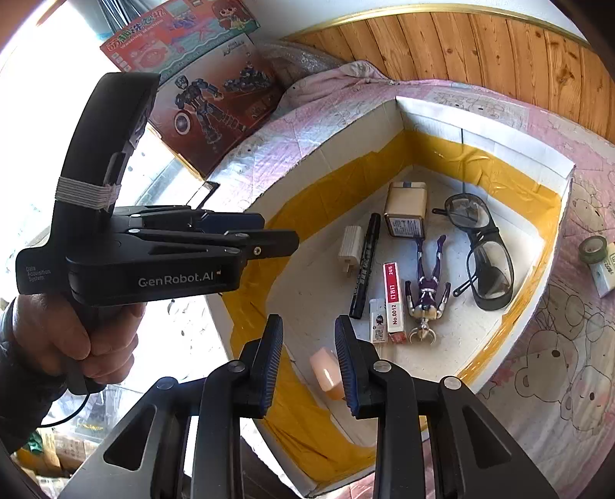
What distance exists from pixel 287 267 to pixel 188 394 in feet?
0.755

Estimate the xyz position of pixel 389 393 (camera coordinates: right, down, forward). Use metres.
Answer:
(0.026, 0.045, 0.062)

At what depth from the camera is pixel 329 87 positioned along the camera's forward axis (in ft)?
1.887

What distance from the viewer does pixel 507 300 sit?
165 mm

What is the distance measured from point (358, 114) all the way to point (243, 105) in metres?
0.397

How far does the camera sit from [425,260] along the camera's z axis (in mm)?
238

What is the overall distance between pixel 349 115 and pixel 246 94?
1.254 ft

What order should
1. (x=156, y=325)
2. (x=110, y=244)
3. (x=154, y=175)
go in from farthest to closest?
(x=154, y=175), (x=156, y=325), (x=110, y=244)

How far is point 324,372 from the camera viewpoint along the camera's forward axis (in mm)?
186

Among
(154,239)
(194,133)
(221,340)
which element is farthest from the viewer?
(194,133)

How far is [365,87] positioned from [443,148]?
46.5 centimetres

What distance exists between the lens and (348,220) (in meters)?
0.303

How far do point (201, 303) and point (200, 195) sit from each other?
0.372 m

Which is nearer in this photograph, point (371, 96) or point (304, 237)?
point (304, 237)

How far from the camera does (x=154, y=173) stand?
11.766 feet

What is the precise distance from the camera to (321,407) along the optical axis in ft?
0.630

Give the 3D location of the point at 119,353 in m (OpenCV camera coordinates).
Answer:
(-0.127, 0.068, 0.111)

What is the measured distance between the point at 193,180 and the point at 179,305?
0.494 metres

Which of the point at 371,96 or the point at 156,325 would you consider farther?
the point at 371,96

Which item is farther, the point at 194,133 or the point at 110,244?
the point at 194,133

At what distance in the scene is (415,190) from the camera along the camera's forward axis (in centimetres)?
23.9

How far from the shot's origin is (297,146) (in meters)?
0.506

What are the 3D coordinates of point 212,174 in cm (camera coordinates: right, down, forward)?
(-28.3, -22.7, 64.7)
